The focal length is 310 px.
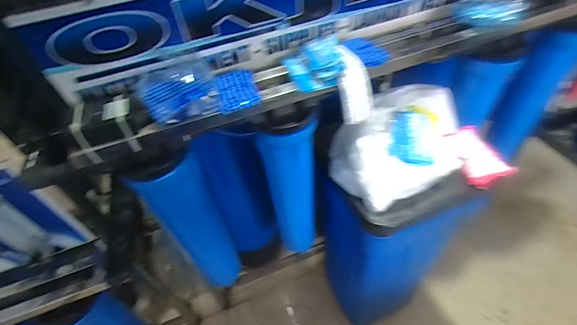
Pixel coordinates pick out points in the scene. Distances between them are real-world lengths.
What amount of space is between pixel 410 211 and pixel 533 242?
1.084 m

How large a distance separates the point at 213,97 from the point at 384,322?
105.9 cm

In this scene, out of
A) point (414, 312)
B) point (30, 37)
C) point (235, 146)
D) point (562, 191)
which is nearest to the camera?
point (30, 37)

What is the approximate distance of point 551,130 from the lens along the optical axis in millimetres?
1624

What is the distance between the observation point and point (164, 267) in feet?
3.740

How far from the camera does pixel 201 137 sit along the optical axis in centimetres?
71.9

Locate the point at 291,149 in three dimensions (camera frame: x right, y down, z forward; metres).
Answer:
(0.005, -0.026, 0.600)

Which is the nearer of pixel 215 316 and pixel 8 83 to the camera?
pixel 8 83

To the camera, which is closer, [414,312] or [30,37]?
[30,37]

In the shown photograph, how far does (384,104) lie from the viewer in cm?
69.4

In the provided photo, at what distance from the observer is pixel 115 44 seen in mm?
470

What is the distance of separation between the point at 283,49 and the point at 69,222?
58.9 cm

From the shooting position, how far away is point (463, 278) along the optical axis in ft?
4.243

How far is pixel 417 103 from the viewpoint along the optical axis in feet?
2.313

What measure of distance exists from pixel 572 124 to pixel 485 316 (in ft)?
3.649

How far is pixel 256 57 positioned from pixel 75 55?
0.284 meters

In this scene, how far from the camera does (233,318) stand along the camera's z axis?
1.275 metres

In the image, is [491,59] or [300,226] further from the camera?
[300,226]

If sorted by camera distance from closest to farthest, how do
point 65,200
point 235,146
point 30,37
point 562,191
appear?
point 30,37 → point 65,200 → point 235,146 → point 562,191

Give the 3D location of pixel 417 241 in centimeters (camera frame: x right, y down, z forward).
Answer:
(30.1, 18.4, 71.6)

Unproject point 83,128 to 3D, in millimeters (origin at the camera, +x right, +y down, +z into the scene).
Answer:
(-287, -48, 431)

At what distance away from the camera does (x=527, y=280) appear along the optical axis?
125.4 cm

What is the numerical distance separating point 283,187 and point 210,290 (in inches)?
30.40
